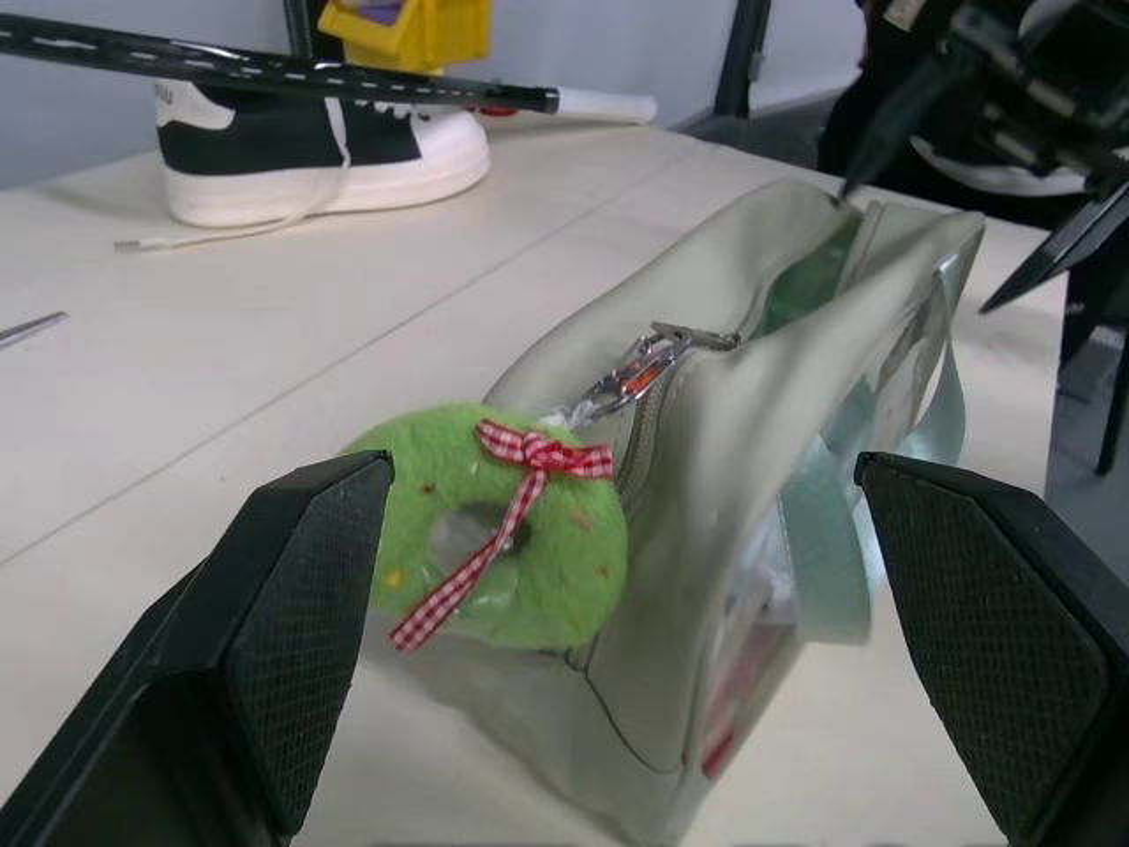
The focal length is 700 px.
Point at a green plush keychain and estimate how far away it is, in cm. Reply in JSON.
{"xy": [503, 542], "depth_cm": 15.5}
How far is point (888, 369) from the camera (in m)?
0.20
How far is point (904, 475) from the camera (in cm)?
9.2
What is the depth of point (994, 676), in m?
0.07
